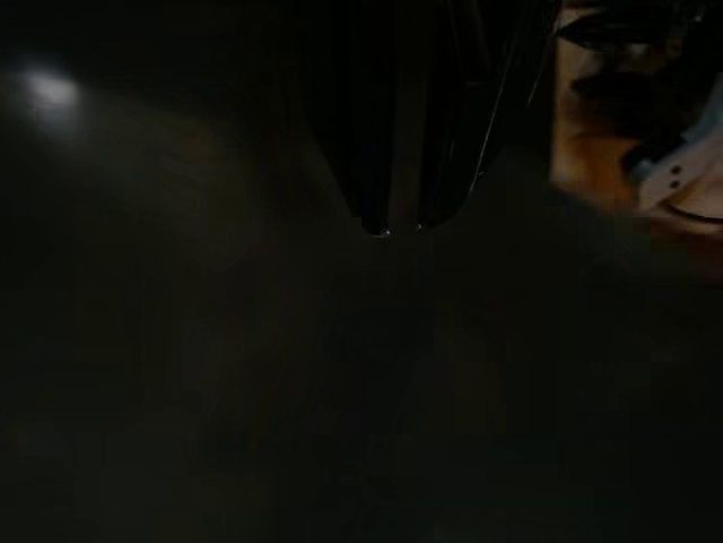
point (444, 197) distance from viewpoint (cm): 8.6
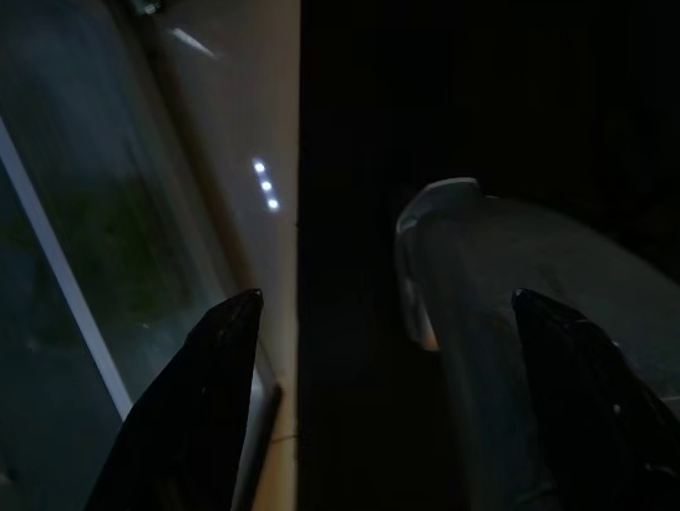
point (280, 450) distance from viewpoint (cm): 66.5
